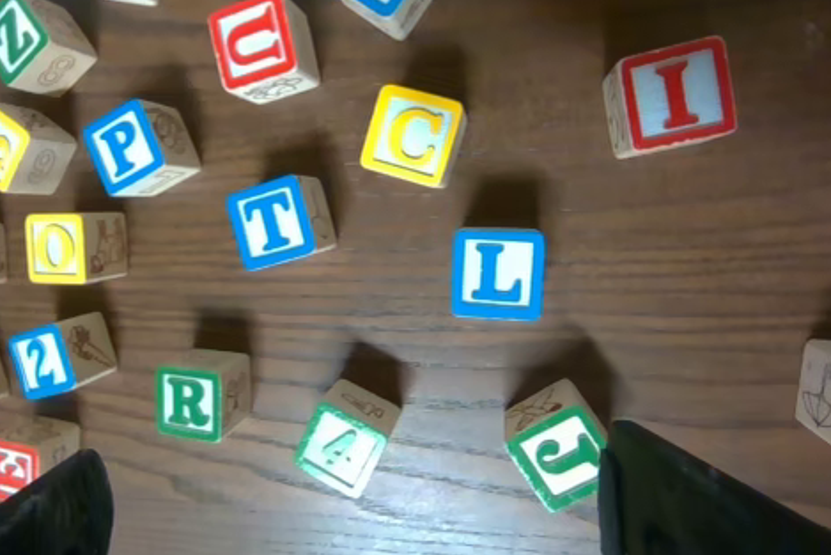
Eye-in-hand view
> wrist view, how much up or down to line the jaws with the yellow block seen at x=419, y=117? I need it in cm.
About 3.8 cm up.
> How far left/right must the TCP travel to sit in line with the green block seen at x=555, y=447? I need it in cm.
It's 7.4 cm to the right.
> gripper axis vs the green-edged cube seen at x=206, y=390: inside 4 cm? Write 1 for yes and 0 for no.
0
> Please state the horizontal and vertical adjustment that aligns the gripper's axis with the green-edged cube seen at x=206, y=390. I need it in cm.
Move 5.5 cm to the left and 6.8 cm down.
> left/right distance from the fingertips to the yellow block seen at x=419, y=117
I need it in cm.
That's 2.6 cm to the right.
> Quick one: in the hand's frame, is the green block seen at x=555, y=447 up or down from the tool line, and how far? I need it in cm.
The up/down move of the end effector in its own frame that lines it up with the green block seen at x=555, y=447 is 6.5 cm down.
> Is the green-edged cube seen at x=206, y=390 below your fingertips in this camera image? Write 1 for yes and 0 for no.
0.
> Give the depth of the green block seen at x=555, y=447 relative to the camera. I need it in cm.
19.7 cm.
